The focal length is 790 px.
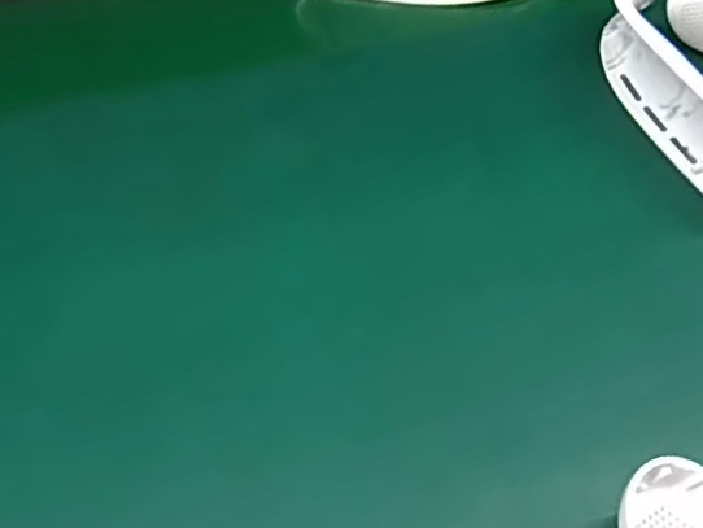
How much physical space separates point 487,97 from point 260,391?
230 millimetres

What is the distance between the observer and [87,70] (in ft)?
1.874

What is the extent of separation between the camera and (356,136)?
497mm

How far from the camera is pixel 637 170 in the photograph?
1.440 feet

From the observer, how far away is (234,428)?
390 millimetres

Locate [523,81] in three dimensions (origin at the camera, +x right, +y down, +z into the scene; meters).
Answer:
(0.111, -0.118, 0.492)

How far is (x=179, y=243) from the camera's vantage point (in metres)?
0.465

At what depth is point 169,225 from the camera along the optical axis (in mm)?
473

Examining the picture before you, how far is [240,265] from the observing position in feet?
1.485

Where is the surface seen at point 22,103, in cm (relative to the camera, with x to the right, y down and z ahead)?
(-21.7, -11.0, 55.5)

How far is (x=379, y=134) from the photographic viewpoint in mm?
496

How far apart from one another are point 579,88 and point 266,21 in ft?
0.772

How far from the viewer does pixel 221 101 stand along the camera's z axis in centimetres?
52.8

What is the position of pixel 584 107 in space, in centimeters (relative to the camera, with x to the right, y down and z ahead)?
(14.4, -9.7, 47.0)

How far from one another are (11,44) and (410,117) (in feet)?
1.017

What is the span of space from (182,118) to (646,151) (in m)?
0.292

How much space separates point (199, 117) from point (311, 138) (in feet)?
0.254
